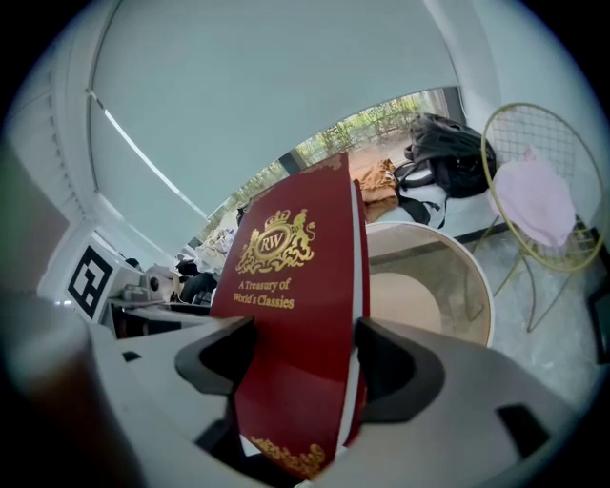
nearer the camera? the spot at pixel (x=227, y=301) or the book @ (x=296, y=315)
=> The book @ (x=296, y=315)
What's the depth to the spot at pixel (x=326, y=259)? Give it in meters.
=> 0.089 m
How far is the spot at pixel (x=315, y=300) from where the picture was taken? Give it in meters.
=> 0.081 m
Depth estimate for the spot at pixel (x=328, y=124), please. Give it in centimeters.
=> 48.6 cm
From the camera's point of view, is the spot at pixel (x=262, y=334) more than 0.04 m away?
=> Yes
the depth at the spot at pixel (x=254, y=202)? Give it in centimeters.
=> 18.8 cm
